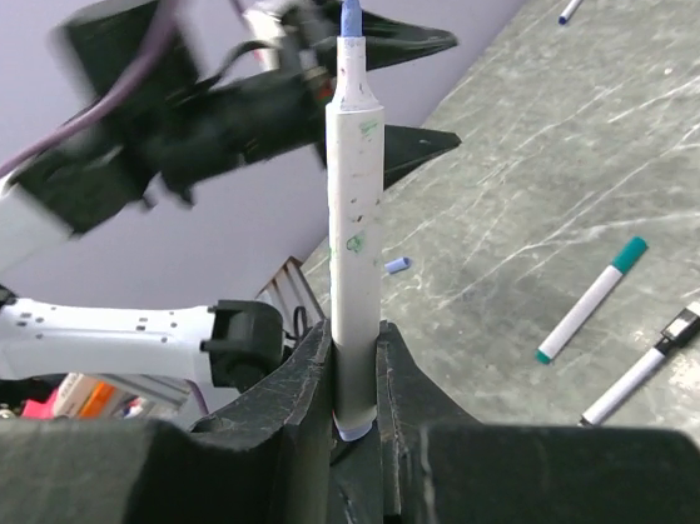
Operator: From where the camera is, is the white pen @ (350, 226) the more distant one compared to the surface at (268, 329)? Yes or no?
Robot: No
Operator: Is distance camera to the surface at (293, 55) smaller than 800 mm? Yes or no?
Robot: Yes
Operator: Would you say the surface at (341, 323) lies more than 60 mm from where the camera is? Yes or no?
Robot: Yes
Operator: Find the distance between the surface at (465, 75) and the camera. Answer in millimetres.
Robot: About 730 mm
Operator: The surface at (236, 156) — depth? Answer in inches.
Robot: About 13.0 in
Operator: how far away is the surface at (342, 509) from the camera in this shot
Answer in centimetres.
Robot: About 44.5 cm
